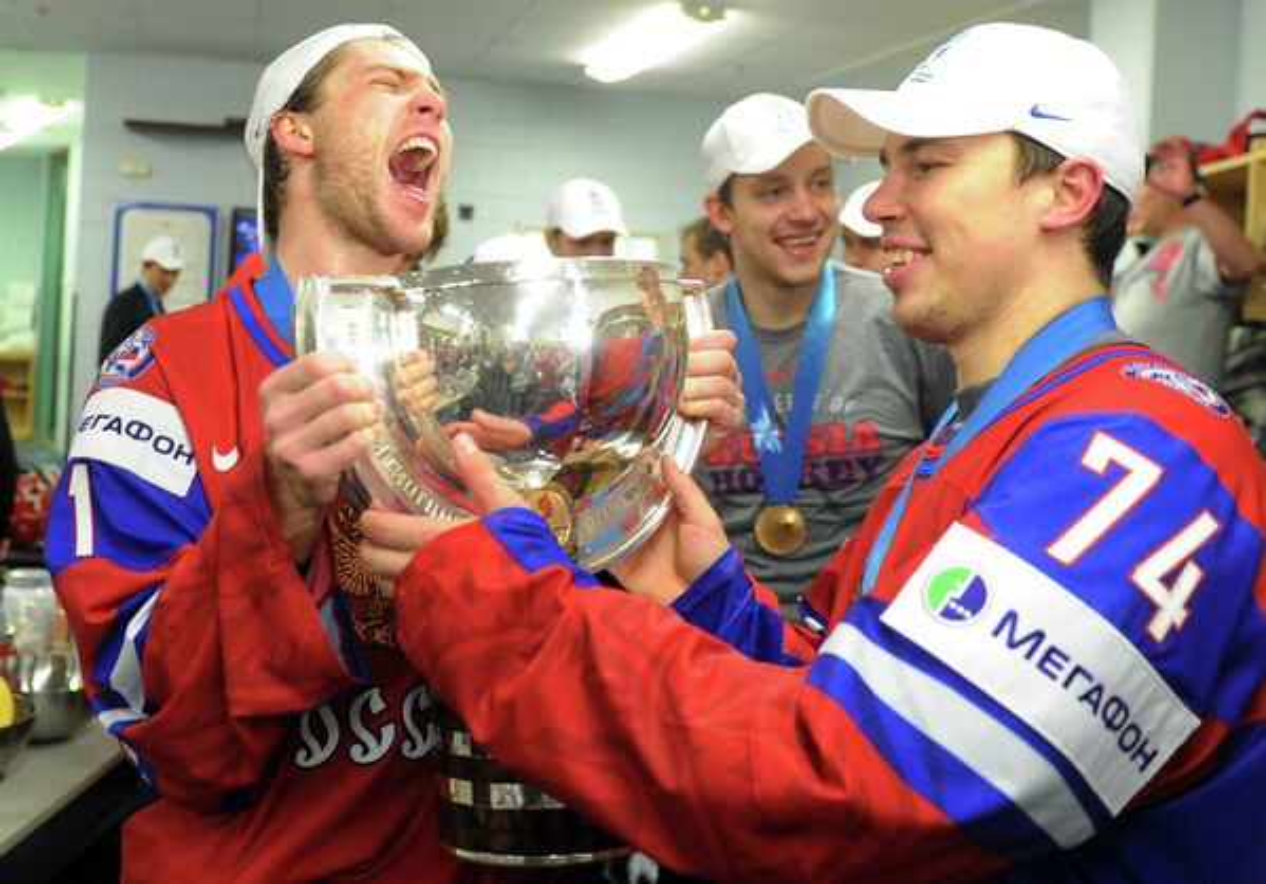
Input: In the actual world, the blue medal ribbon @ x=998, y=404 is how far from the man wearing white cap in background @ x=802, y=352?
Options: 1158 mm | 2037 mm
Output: 1158 mm
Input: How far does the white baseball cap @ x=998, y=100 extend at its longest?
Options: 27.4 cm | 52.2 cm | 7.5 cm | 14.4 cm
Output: 27.4 cm
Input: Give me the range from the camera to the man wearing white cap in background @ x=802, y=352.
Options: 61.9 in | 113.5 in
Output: 113.5 in
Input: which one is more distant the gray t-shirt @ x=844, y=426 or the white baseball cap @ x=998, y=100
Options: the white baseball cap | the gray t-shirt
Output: the gray t-shirt
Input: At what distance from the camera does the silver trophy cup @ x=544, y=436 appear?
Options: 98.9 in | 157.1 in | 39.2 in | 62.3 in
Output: 62.3 in
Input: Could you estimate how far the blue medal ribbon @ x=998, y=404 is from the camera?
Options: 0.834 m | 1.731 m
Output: 1.731 m
